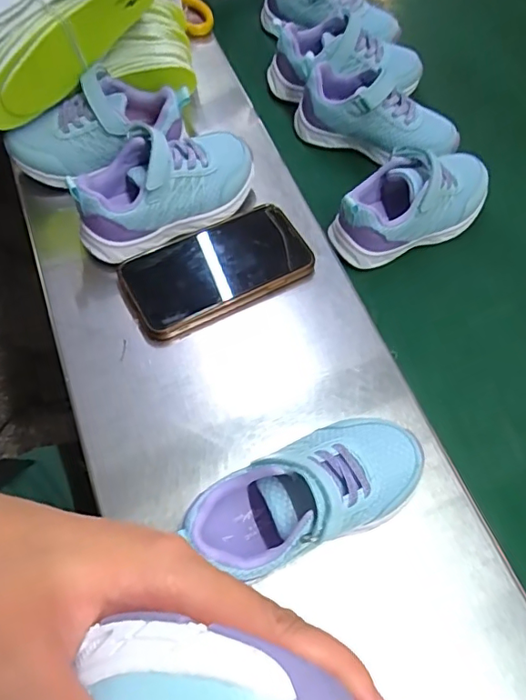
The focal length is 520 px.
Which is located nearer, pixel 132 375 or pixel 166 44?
pixel 132 375

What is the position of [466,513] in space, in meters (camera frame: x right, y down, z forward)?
(0.139, 0.112, 0.359)

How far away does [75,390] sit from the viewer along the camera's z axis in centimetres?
38.2

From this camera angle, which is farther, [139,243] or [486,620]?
[139,243]

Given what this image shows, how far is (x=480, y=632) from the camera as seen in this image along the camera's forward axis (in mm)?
329

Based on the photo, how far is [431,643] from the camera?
0.325m

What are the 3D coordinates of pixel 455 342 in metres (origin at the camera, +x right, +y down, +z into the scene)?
(0.166, -0.007, 0.452)

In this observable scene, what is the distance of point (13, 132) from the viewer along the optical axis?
1.449 ft

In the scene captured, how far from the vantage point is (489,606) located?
0.335m

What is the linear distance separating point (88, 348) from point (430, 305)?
0.290 metres

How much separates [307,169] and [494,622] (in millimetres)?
458

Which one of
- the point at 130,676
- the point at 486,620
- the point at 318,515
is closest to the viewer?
the point at 130,676

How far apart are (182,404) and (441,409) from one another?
8.27 inches

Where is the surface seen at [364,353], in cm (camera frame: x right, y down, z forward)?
(8.0, 0.3, 41.4)

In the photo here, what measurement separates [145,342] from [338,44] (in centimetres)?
37.0

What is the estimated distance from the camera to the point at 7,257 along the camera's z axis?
4.136 ft

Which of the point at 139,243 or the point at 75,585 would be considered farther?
the point at 139,243

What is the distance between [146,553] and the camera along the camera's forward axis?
0.161m

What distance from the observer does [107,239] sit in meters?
0.417

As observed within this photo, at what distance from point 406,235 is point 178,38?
0.906ft

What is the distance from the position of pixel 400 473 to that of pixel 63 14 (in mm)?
409

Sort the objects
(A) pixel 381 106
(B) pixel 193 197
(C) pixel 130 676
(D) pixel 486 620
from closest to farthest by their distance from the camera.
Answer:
(C) pixel 130 676 < (D) pixel 486 620 < (B) pixel 193 197 < (A) pixel 381 106

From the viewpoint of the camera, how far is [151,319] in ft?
1.330
